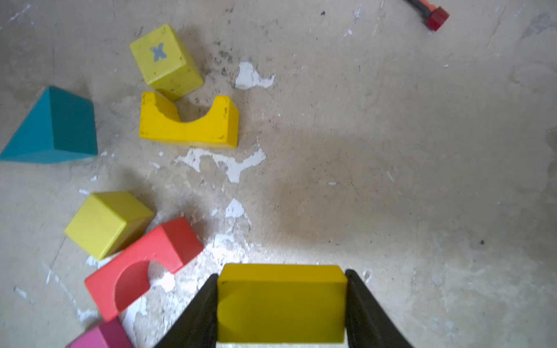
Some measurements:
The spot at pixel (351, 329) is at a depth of 87 mm.
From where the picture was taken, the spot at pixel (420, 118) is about 151 mm away.
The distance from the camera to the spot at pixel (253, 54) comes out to 155 mm.
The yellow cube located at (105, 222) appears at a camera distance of 124 mm.
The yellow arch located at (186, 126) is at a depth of 125 mm.
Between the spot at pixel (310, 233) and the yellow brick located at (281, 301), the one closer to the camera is the yellow brick located at (281, 301).
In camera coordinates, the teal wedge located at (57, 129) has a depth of 129 mm.
